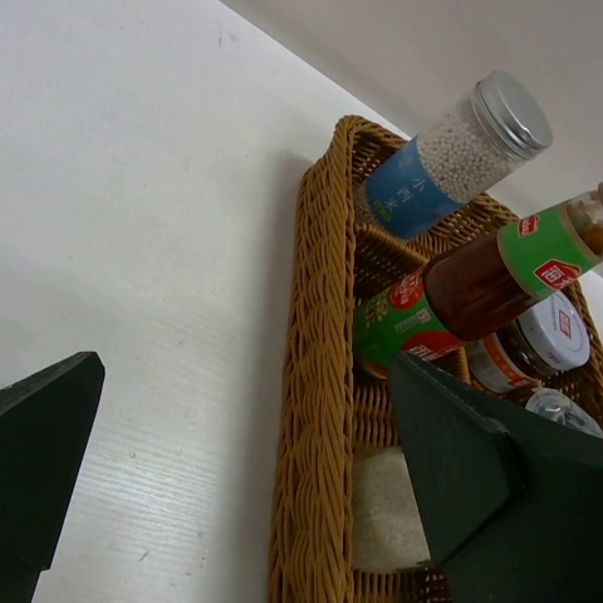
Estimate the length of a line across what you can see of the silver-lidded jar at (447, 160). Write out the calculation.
True size ≈ 5.5 cm
Endpoints: (424, 130), (474, 197)
Size in pixels = √((474 - 424)² + (197 - 130)²) = 84 px
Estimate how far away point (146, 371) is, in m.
0.262
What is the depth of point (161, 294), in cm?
28.9
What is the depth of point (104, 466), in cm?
23.0
